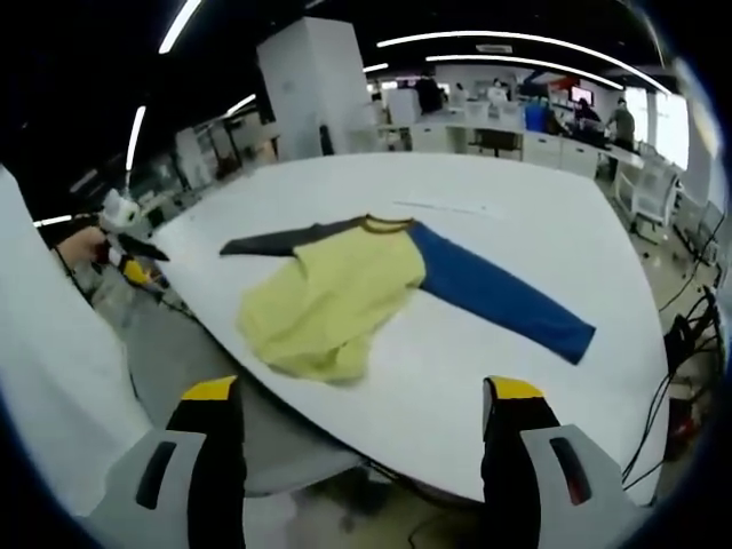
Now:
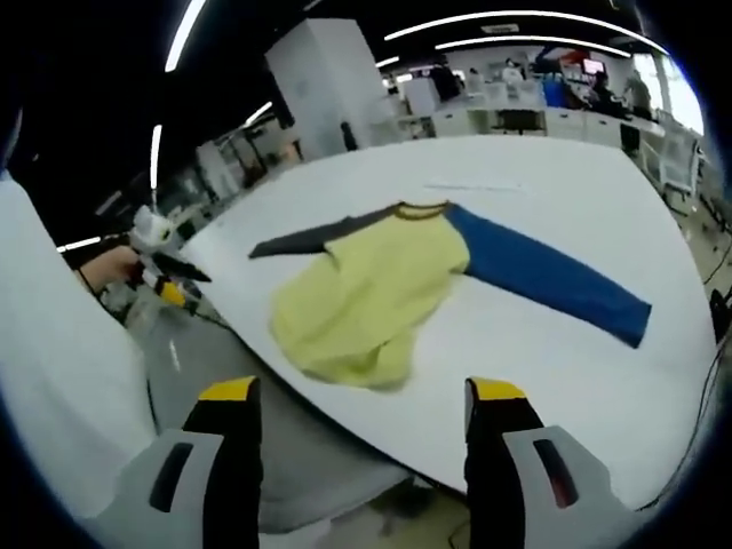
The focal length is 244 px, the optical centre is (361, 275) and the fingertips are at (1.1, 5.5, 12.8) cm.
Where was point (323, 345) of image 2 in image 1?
[287, 344]
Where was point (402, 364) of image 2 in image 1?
[358, 364]
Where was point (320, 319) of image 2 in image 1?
[286, 320]
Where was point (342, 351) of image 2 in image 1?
[304, 350]
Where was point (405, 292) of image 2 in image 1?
[365, 301]
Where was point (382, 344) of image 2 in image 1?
[341, 346]
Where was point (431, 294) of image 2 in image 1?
[388, 305]
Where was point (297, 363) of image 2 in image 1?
[263, 358]
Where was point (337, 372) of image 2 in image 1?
[299, 367]
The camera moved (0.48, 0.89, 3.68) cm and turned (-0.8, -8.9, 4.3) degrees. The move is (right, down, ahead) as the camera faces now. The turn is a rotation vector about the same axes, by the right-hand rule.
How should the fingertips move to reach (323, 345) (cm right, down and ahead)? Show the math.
In image 1: (287, 344)
Lens distortion: too large to triangulate
Depth: about 33.2 cm
Right of the camera: about -5.5 cm
Down from the camera: about 10.1 cm
From the fingertips = (right, down, depth) - fingertips = (-5.5, 10.1, 33.2) - (1.1, 5.5, 12.8) = (-6.6, 4.6, 20.4) cm
Would the fingertips close on that exact spot? no
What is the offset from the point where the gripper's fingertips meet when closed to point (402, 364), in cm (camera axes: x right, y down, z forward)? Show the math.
In image 1: (358, 364)
Lens distortion: small
Without the rotation = (358, 364) rotated by (0.8, 8.9, -4.3) degrees = (403, 360)
Parallax in y = 360 - 364 = -4 px, too small to triangulate
Depth: about 26.3 cm
Right of the camera: about 4.7 cm
Down from the camera: about 10.2 cm
From the fingertips = (right, down, depth) - fingertips = (4.7, 10.2, 26.3) - (1.1, 5.5, 12.8) = (3.6, 4.7, 13.5) cm
Would the fingertips close on that exact spot? no
